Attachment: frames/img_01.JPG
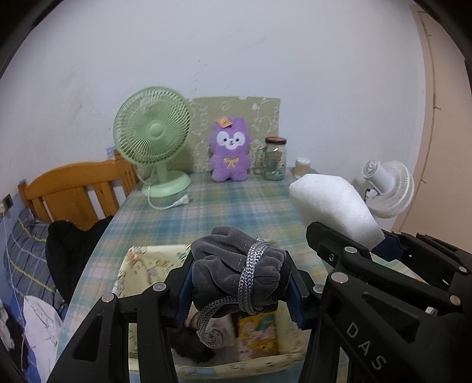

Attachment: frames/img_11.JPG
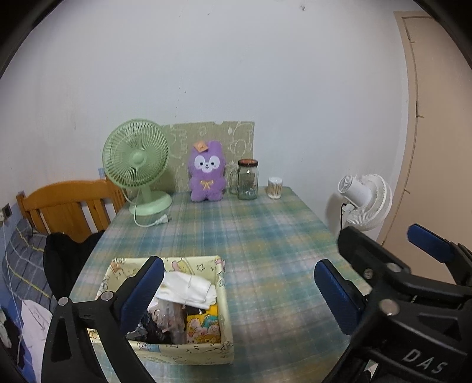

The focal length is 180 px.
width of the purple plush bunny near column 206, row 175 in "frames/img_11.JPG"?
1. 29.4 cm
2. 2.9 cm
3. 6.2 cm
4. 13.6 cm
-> 4.
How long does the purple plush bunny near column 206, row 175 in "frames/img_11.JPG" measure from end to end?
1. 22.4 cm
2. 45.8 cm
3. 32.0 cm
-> 1.
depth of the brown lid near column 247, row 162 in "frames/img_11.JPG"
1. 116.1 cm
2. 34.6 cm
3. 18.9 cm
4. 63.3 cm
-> 4.
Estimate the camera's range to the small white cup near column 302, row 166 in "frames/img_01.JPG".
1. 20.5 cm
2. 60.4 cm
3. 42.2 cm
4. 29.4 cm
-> 2.
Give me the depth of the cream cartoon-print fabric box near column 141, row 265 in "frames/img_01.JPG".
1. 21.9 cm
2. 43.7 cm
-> 1.
